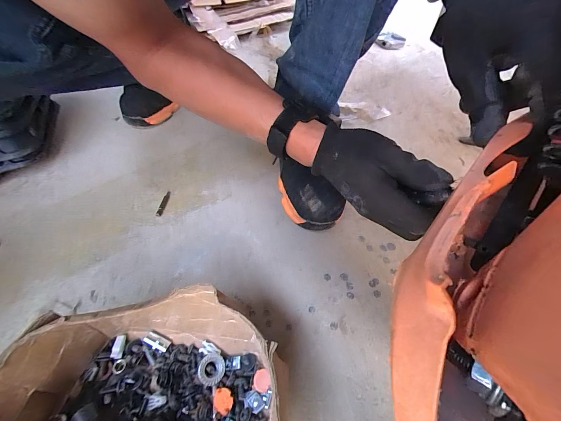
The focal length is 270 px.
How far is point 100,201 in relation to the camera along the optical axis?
0.415 meters

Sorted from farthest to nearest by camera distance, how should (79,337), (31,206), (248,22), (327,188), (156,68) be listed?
(248,22), (31,206), (327,188), (156,68), (79,337)

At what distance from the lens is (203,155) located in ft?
1.627

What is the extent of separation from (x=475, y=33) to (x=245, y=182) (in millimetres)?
338

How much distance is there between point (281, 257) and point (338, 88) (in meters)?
0.221

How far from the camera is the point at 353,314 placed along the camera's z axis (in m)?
0.313

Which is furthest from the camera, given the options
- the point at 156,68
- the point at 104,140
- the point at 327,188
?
the point at 104,140

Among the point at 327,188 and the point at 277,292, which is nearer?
the point at 277,292

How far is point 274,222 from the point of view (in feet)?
1.301

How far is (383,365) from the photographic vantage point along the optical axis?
0.280 metres

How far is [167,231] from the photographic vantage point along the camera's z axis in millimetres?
384

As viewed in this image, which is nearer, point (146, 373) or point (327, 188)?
point (146, 373)

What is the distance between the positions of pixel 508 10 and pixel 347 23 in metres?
0.130

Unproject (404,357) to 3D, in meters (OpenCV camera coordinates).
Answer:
(0.043, 0.050, 0.093)

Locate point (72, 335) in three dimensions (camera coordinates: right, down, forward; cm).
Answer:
(-18.0, 10.8, 23.3)

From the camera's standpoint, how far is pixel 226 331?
0.889 ft

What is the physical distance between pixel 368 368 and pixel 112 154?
0.522 metres

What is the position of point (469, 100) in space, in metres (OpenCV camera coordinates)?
(0.149, -0.087, 0.213)

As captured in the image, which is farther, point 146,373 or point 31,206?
point 31,206

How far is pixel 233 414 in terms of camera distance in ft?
0.794

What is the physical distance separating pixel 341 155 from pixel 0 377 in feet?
1.028

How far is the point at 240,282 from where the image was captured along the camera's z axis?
334 mm

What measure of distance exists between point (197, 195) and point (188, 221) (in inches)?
2.03
